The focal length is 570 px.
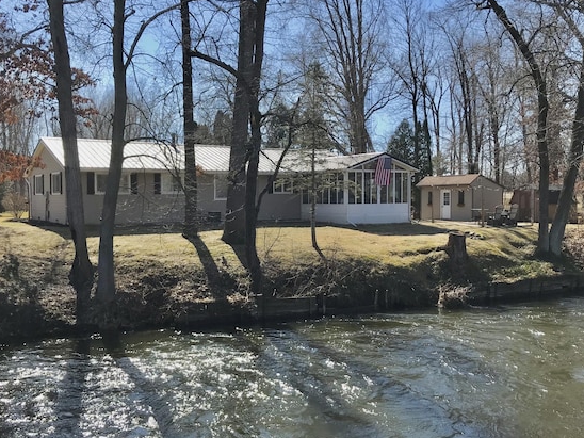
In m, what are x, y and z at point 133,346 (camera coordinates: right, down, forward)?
(-3.23, 2.61, 11.74)

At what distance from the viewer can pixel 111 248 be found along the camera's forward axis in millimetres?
13998

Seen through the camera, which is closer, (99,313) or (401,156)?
(99,313)

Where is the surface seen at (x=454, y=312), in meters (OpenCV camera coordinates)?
(4.38, 2.53, 15.46)

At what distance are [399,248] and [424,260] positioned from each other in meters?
1.11

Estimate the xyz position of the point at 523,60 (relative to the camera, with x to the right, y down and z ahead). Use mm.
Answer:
(8437, -5780, 20922)

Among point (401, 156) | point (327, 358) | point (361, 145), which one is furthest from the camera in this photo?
point (401, 156)

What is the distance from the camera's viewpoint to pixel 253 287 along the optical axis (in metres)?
15.2

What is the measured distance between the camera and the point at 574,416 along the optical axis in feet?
25.7

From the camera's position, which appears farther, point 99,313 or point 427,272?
point 427,272

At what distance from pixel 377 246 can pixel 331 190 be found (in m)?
7.36

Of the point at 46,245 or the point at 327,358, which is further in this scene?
the point at 46,245

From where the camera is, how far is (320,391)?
8.96m

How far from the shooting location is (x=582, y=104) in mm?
19401

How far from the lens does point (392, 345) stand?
1180 cm

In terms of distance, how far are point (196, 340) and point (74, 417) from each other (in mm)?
4588

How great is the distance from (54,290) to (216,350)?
15.8 feet

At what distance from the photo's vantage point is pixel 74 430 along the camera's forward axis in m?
7.41

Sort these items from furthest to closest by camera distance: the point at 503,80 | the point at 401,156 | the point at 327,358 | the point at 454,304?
the point at 401,156 → the point at 503,80 → the point at 454,304 → the point at 327,358

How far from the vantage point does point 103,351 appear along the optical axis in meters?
11.4

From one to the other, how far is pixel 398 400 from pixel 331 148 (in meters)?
12.9

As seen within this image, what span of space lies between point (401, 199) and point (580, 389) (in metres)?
18.8

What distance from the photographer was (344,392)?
8891 mm
